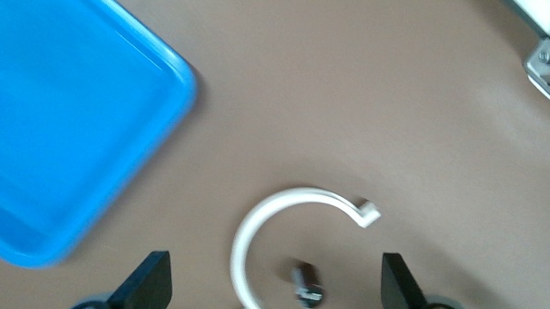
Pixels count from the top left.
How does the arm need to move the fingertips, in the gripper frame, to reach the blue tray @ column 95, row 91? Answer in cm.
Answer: left by 19.8, up by 9.1, forward by 20.9
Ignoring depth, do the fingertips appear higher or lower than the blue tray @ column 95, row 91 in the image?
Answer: lower
